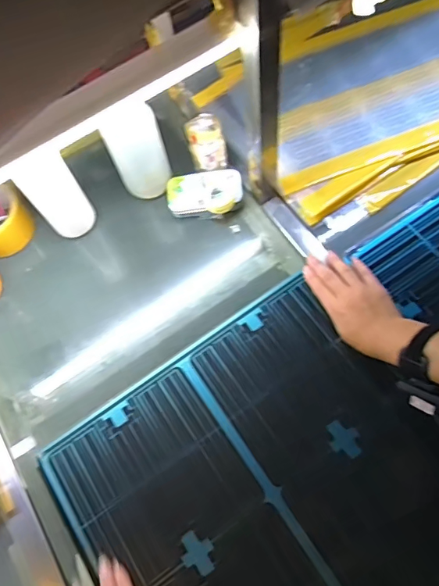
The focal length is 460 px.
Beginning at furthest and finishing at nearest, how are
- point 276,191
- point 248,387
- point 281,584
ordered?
point 276,191, point 248,387, point 281,584

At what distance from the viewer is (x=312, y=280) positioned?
24.60 inches

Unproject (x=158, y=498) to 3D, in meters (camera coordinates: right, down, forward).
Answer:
(-0.073, 0.248, 0.550)

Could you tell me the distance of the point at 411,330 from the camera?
0.511 m

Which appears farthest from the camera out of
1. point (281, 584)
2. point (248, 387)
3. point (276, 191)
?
point (276, 191)

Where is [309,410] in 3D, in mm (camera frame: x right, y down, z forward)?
(115, 149, 579)

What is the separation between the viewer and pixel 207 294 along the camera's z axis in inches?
25.74

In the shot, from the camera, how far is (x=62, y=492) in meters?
0.562

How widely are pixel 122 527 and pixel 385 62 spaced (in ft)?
2.631

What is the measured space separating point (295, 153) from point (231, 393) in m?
0.385

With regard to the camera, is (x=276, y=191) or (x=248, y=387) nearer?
(x=248, y=387)

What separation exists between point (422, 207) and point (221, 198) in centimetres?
29.7

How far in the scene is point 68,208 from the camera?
0.675m

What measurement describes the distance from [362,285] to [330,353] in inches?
3.87

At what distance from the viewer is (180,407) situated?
58.8cm

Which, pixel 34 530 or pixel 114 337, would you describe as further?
pixel 114 337

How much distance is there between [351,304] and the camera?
58.0cm

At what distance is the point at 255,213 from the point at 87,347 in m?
0.316

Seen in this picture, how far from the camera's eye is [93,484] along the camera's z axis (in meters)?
0.563

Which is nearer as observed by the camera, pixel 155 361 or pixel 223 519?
pixel 223 519

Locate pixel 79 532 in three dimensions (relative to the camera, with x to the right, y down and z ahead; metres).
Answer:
(-0.167, 0.285, 0.542)

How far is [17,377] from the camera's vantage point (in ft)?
2.034

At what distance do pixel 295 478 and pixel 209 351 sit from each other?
0.625 feet
